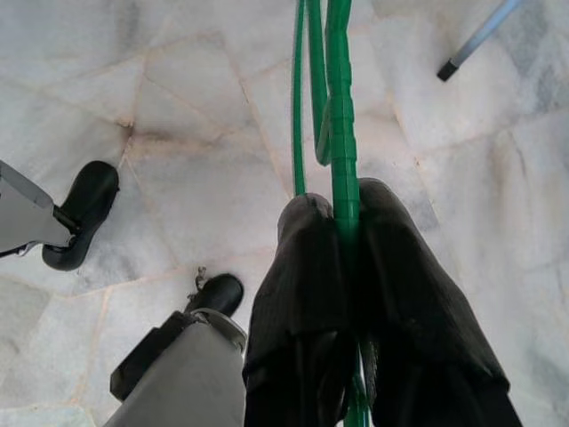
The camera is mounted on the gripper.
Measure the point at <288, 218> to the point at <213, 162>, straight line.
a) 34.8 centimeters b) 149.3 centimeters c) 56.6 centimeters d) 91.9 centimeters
c
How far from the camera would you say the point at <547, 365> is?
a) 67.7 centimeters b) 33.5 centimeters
a
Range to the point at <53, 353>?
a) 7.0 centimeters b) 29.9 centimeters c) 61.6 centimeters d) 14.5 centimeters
c
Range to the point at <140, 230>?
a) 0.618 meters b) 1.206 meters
a
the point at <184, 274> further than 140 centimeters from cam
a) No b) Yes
a
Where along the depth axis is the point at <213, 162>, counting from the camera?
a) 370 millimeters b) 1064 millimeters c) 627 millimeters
c
